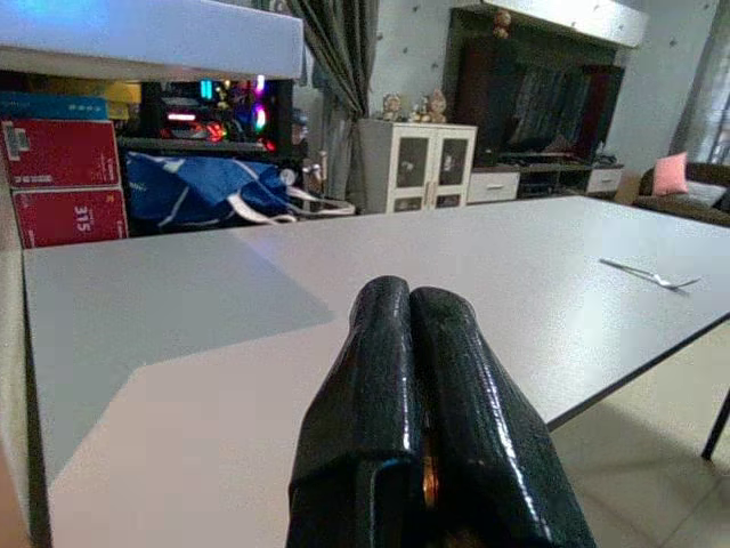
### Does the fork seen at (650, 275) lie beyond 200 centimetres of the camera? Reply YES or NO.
NO

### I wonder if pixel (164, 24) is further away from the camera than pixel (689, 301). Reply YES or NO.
NO

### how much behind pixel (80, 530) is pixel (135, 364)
about 16.9 centimetres

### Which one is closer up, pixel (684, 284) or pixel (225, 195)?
pixel (684, 284)

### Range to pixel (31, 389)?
about 43.2 centimetres

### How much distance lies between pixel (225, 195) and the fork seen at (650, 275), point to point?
about 86.4 centimetres

